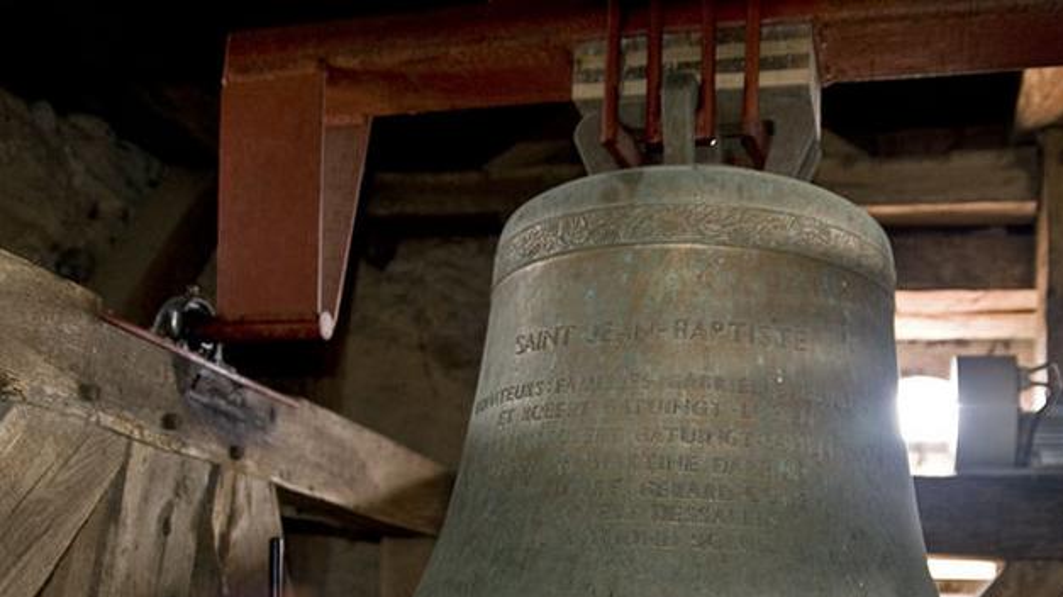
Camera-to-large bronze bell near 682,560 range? 6.3 feet
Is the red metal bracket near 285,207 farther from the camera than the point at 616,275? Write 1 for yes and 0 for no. 1
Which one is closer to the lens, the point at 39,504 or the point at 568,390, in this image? The point at 568,390
